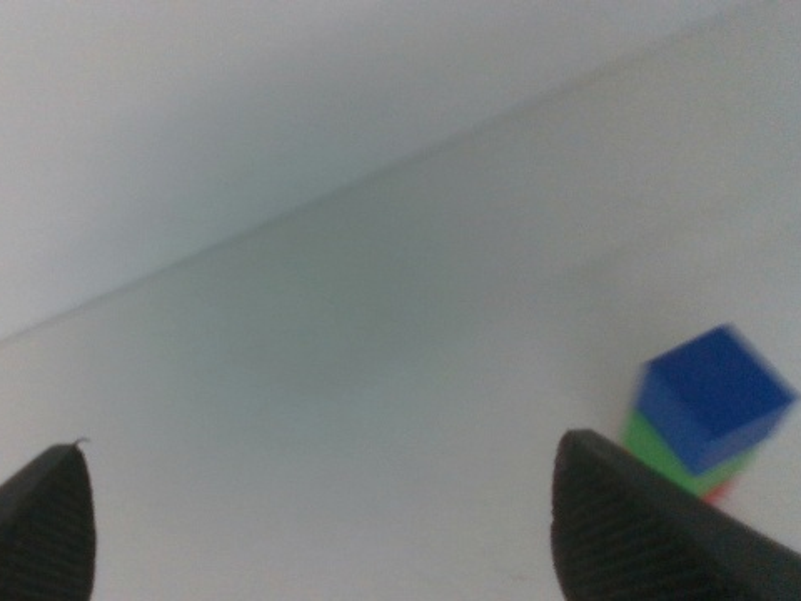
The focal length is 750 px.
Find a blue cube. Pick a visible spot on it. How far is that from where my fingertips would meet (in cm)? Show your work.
Where the fingertips would meet: pixel (321, 497), depth ≈ 11.9 cm
Blue cube: pixel (713, 398), depth ≈ 36.4 cm
Forward = object depth - fingertip depth = 36.4 - 11.9 = 24.5 cm
Right of the fingertips ≈ 19.6 cm
Down from the fingertips ≈ 1.5 cm
Distance = sqrt(forward^2 + right^2 + down^2) = sqrt(24.5^2 + 19.6^2 + 1.5^2) = 31.4 cm
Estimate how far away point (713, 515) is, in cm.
9.0
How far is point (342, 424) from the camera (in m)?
0.56
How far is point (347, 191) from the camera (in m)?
0.68
